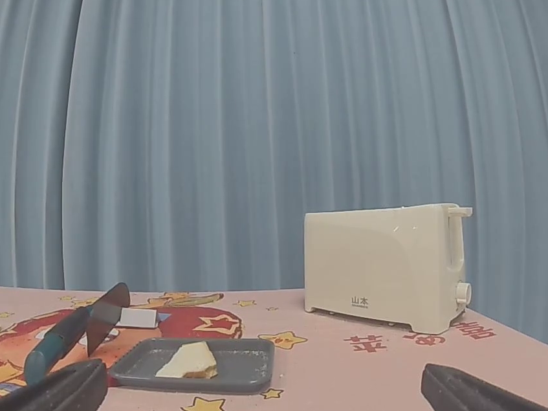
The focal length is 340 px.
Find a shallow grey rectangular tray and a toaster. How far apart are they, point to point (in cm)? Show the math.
Shallow grey rectangular tray: pixel (243, 363), depth ≈ 33.5 cm
Toaster: pixel (394, 266), depth ≈ 41.3 cm
Gap across the image ≈ 20.5 cm
Depth gap = 41.3 - 33.5 = 7.8 cm
Total distance = sqrt(gap across the image^2 + depth gap^2) = sqrt(20.5^2 + 7.8^2) = 21.9 cm
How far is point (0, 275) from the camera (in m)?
1.217
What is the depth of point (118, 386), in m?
0.278
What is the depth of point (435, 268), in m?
0.382
